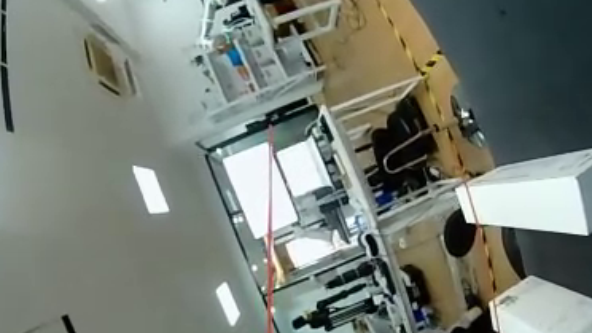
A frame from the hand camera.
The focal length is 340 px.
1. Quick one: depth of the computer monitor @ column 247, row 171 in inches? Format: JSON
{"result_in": 92.2}
